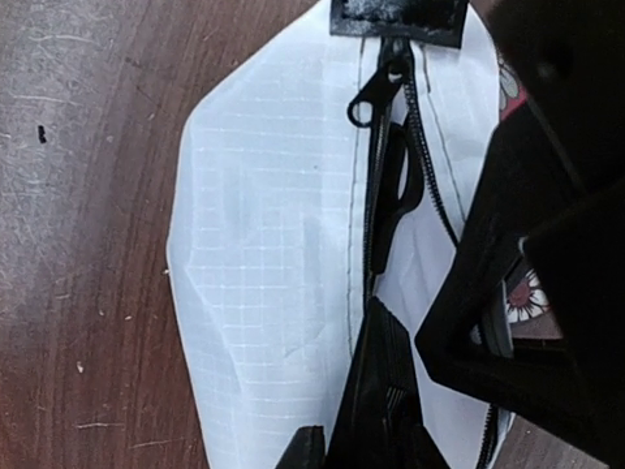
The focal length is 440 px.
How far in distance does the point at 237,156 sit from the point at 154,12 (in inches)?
4.06

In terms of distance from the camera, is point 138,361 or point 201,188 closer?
point 201,188

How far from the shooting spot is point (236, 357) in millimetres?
120

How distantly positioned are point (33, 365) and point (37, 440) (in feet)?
0.146

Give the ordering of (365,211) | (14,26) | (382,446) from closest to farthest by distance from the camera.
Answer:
(382,446) → (365,211) → (14,26)

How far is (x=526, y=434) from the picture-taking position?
10.60 inches

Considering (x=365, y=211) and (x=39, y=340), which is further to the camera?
(x=39, y=340)

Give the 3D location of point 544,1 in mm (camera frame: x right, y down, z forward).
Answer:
(17, -17, 26)

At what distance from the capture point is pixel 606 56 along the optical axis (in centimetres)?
2.3

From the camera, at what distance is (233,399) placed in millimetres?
122

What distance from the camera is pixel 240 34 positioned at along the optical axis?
17.4cm

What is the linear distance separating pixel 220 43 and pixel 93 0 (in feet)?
0.200

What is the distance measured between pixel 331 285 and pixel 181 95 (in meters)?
0.110

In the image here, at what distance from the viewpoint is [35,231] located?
6.51 inches

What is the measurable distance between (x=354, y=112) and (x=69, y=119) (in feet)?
0.421

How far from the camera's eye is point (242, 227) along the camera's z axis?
113 millimetres

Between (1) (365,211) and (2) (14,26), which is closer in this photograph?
(1) (365,211)

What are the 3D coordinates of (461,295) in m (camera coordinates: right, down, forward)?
(0.032, 0.013, 0.092)

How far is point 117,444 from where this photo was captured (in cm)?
19.1

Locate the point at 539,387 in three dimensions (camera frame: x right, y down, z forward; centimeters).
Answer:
(4.5, 3.2, 7.7)

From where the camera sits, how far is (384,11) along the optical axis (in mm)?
90

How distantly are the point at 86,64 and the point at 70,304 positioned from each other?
0.102 meters

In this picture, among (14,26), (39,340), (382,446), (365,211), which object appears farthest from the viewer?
(39,340)
